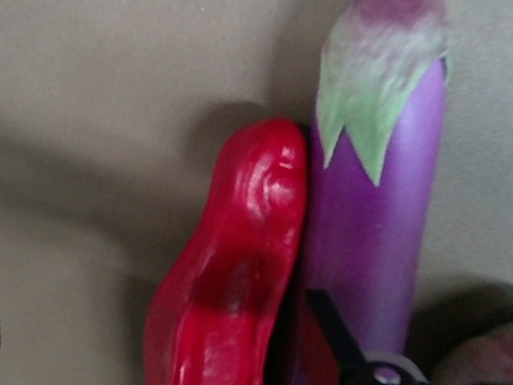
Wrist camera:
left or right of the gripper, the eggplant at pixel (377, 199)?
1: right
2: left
1: right
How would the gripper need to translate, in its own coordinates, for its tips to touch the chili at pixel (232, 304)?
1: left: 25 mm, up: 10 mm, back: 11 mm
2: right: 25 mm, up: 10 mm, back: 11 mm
2: right: 25 mm, up: 10 mm, back: 11 mm
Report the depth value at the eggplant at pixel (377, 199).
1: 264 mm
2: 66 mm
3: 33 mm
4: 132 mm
4: 132 mm
